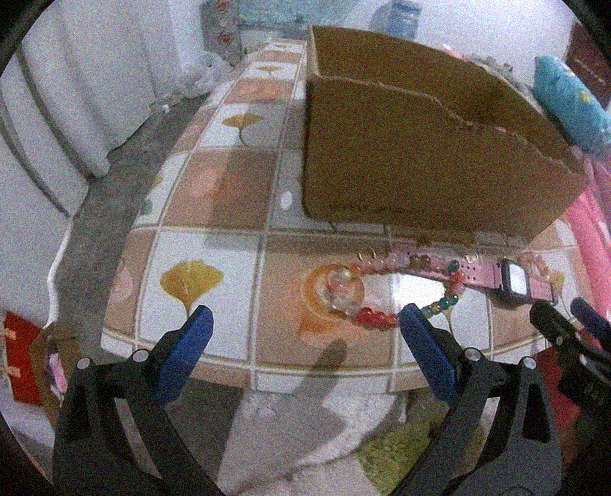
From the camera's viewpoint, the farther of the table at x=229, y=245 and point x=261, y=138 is point x=261, y=138.
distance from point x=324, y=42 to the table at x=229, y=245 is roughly 265 millimetres
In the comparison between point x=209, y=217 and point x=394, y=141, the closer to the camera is point x=394, y=141.
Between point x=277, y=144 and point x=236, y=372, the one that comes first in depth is point x=236, y=372.
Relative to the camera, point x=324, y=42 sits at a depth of 211 millimetres.
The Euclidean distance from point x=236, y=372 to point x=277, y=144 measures 214 millimetres.
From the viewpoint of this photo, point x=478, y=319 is 150 millimetres away.
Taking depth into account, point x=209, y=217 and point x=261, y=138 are 111 millimetres apart.
